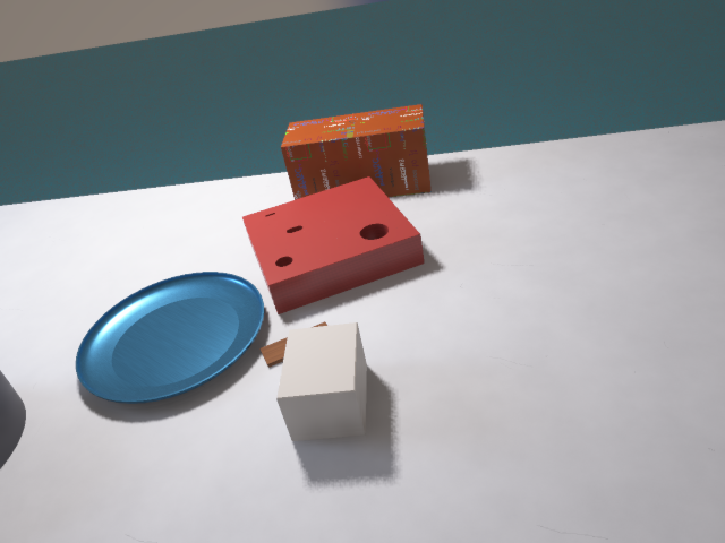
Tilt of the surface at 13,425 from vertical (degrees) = 1
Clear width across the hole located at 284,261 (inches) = 0.8
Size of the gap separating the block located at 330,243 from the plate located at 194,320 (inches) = 0.4
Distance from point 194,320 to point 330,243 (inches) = 6.8
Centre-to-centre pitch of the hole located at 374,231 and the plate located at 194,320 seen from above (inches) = 9.6
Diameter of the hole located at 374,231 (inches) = 1.3
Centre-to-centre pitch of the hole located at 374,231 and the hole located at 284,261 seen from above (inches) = 4.2
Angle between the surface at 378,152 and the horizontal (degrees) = 90
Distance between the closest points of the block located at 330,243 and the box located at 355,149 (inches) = 0.4
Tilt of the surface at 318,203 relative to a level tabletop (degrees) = 0
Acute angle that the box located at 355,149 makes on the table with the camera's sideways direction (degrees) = 3
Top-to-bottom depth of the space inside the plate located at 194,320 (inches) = 0.6
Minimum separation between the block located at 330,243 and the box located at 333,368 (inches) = 3.8
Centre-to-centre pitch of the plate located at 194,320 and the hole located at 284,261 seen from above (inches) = 5.4
